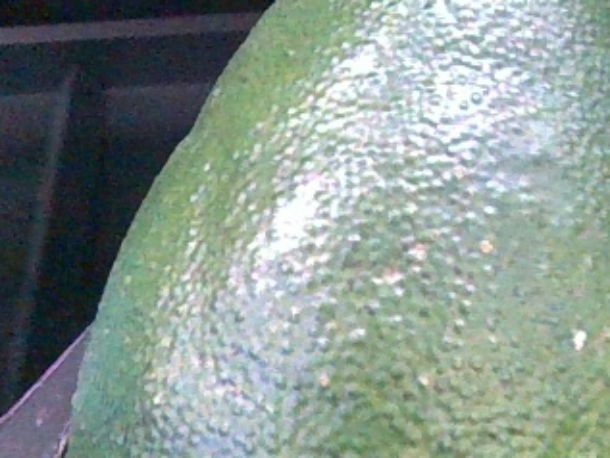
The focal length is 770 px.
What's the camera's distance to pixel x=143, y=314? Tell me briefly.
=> Depth: 6.5 centimeters.
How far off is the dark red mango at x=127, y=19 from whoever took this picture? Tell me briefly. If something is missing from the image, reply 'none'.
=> none
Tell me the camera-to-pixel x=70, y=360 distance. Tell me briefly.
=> Close to 7.9 centimeters.
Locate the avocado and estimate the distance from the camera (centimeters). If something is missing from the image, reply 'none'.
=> x=391, y=268, 6.1 centimeters
